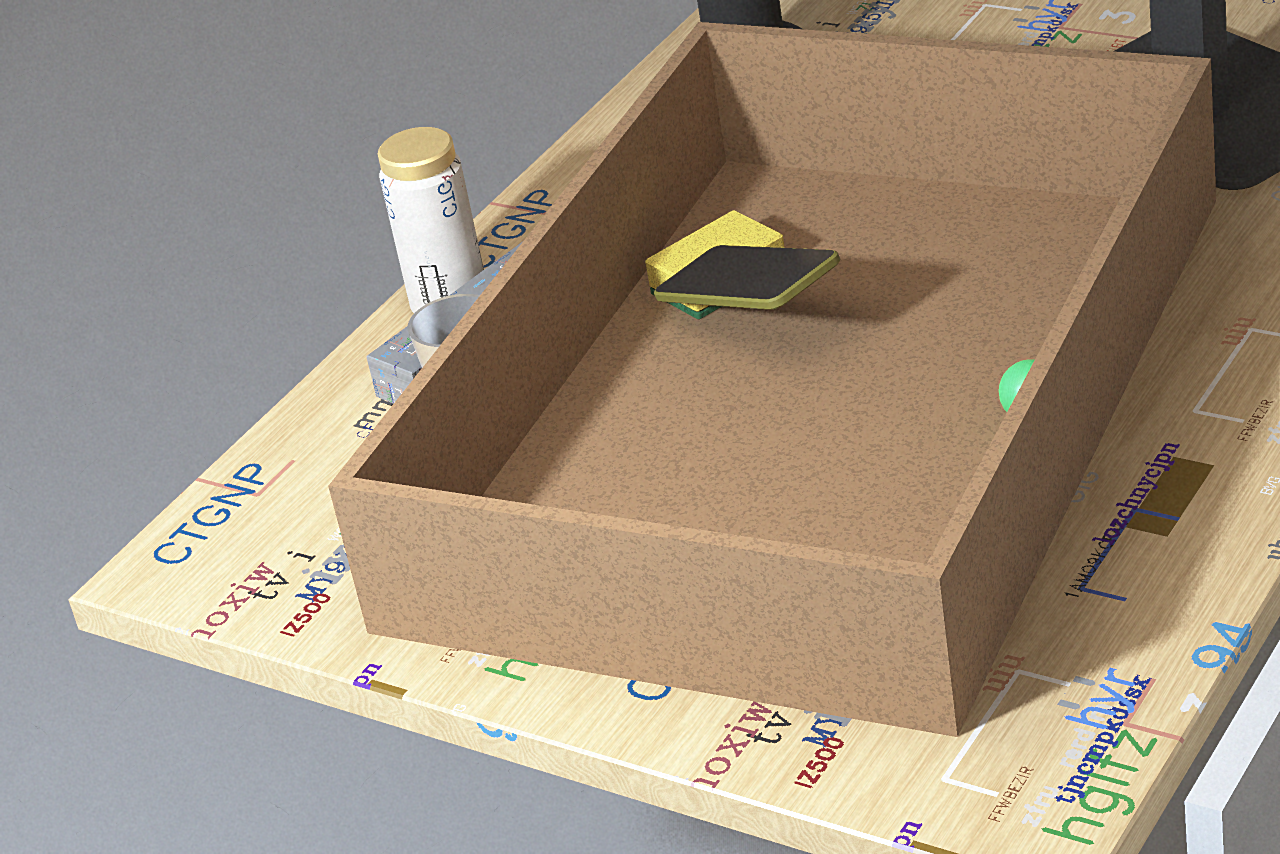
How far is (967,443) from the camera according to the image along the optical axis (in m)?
1.894

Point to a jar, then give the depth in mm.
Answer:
(429, 213), 2056 mm

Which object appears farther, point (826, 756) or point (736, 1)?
point (736, 1)

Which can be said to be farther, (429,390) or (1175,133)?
(1175,133)

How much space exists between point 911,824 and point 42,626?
1.849 m

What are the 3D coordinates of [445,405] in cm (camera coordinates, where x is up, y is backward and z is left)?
(1.4, -186.5, 12.8)

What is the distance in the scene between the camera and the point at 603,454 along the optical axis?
1946 millimetres

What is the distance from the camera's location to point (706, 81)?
7.176 feet

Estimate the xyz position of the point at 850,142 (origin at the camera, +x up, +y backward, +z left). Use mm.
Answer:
(219, -2183, -162)

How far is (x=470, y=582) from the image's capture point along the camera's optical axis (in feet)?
5.778

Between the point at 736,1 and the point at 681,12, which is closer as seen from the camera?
the point at 736,1

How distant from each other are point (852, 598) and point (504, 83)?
2.616 m

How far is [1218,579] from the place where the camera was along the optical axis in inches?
68.82

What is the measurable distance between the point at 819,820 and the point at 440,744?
140.2 cm

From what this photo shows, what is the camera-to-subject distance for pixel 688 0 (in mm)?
4288

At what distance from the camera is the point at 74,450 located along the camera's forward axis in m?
3.547

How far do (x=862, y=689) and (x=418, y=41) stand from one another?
2.777m

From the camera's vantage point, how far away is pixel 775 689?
1707 millimetres
